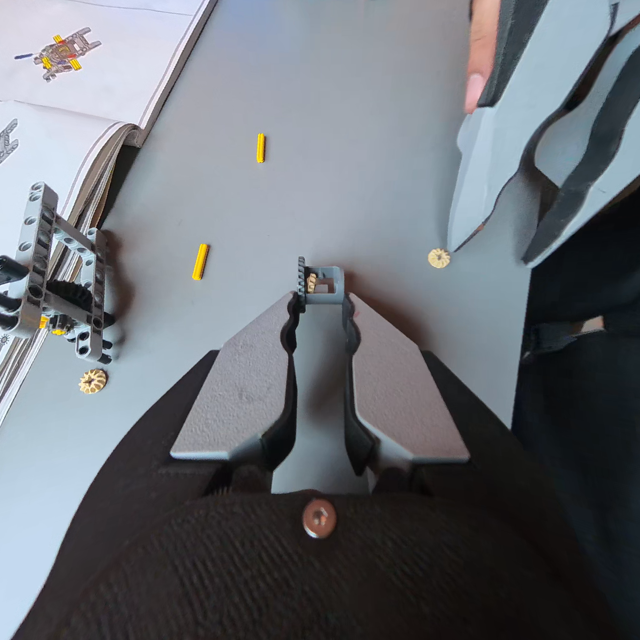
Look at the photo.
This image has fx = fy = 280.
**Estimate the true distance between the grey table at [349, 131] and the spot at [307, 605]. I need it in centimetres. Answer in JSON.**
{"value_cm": 24.4}

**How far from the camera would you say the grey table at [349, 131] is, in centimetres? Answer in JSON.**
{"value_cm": 20.6}

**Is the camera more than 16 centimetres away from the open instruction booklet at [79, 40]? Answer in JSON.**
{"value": true}

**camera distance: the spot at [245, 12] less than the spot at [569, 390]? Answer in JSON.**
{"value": false}

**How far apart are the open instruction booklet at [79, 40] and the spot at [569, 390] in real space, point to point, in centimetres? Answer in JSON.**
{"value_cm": 43.3}

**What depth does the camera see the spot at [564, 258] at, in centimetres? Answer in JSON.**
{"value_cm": 16.1}

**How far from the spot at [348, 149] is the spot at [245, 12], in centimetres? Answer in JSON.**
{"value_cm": 17.7}

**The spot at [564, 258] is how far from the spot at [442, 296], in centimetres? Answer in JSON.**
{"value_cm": 7.2}

